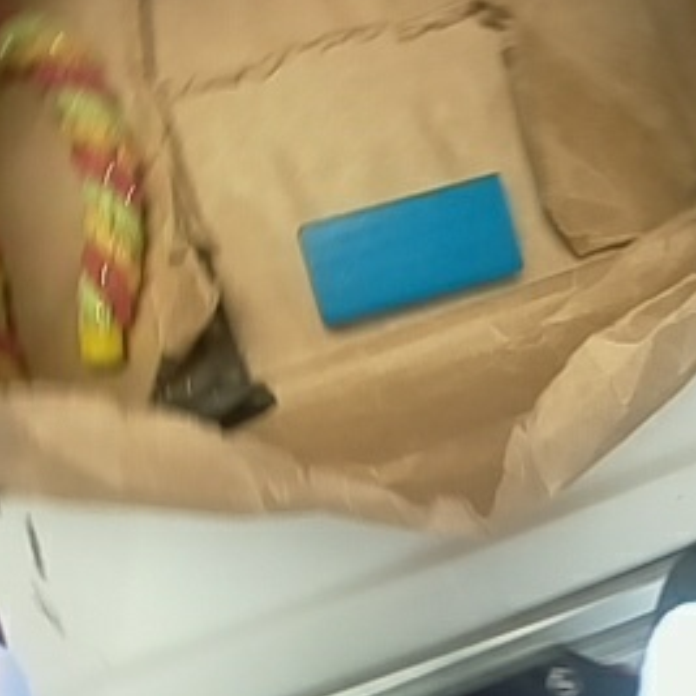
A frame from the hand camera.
What does the blue block located at <423, 248> measure across?
A) 3 centimetres B) 1 centimetre
A
How far does the blue block located at <423, 248> extend at its longest?
A) 9 centimetres B) 6 centimetres
B
Find the depth of the blue block located at <423, 248>.
A) 192 centimetres B) 26 centimetres C) 98 centimetres D) 50 centimetres
B
